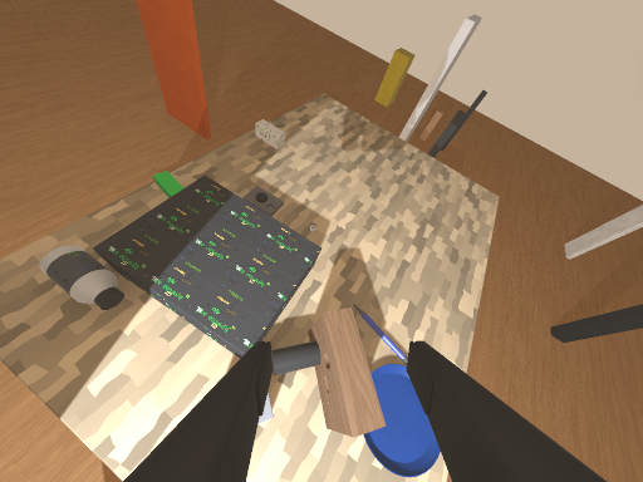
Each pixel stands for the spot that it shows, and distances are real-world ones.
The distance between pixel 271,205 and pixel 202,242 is 191 millimetres.
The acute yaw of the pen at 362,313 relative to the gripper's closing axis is 46 degrees.
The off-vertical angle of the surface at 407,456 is 89 degrees.
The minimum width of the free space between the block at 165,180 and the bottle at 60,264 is 156 millimetres.
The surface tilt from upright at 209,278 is 90 degrees.
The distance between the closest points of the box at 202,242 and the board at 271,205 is 45 millimetres.
